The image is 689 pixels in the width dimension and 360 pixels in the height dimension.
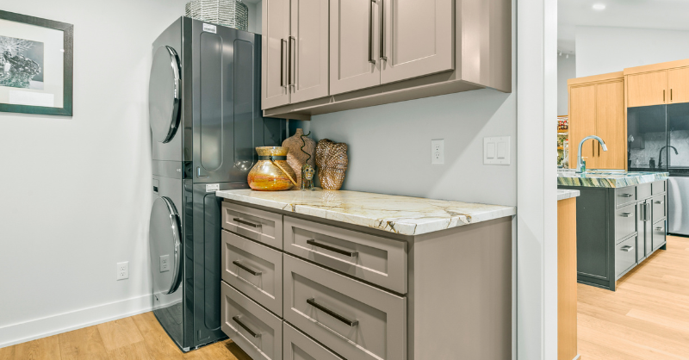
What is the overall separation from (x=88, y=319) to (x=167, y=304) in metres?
0.60

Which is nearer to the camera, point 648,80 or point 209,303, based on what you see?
point 209,303

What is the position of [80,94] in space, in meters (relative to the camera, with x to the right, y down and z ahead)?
(-1.66, -0.54, 2.21)

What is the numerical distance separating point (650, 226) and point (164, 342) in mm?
4335

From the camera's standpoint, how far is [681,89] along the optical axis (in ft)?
15.2

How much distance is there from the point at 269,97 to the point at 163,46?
685 mm

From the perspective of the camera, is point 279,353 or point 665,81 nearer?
point 279,353

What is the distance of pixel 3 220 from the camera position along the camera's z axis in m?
2.00

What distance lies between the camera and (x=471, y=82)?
3.94 feet

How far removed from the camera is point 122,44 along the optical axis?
2.34 m

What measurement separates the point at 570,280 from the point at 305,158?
1608 millimetres

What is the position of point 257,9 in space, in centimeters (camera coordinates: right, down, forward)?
(-73, -143, 294)

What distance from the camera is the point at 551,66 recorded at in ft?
4.30

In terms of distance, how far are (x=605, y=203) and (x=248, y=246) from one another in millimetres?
2657

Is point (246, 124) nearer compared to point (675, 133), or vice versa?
point (246, 124)

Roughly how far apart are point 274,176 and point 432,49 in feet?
3.80

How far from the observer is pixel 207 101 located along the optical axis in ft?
6.41

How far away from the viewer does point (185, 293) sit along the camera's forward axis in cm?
192

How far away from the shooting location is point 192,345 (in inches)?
76.4

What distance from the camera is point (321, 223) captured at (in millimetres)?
1268

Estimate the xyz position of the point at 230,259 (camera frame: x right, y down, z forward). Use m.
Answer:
(-0.63, 0.44, 1.93)

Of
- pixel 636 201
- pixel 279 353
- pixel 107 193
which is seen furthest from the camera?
pixel 636 201

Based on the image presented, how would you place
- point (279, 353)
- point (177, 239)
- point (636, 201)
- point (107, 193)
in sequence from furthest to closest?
point (636, 201)
point (107, 193)
point (177, 239)
point (279, 353)
